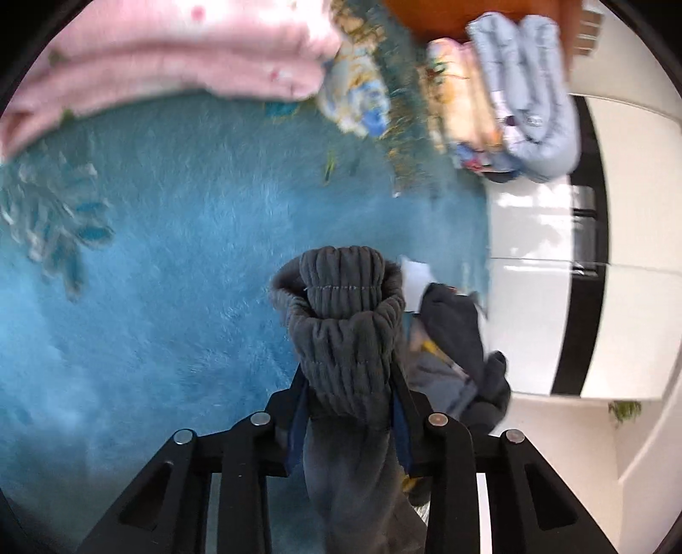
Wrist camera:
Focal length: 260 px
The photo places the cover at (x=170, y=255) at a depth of 0.136 m.
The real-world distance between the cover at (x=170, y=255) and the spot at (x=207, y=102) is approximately 0.121 m.
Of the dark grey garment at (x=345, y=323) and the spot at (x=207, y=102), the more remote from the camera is the spot at (x=207, y=102).
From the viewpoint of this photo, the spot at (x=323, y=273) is 0.101 m away.
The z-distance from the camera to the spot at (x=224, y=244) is 0.169 m.
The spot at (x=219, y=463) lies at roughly 0.061 m from the camera.
